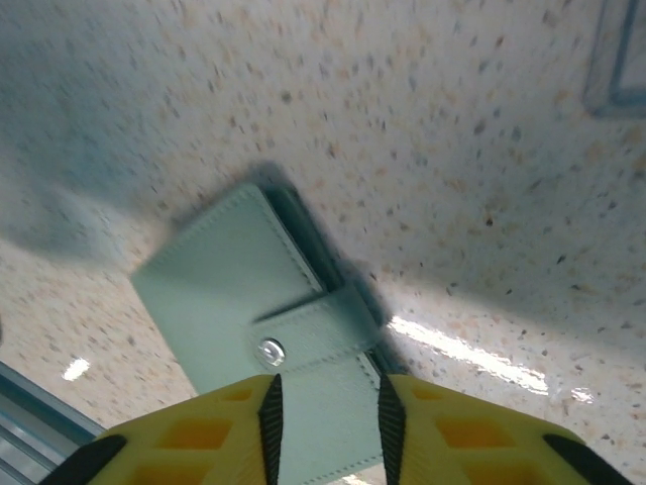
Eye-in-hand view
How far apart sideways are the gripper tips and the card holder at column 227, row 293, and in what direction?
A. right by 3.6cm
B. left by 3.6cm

B. left by 3.6cm

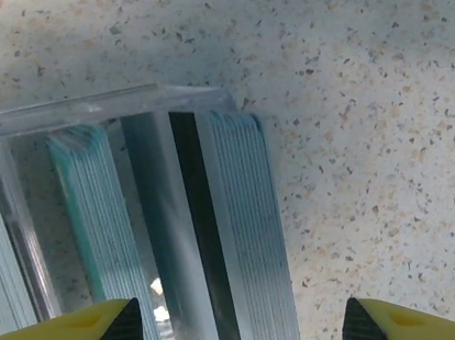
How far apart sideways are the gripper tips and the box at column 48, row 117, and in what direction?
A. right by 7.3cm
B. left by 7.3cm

B. left by 7.3cm

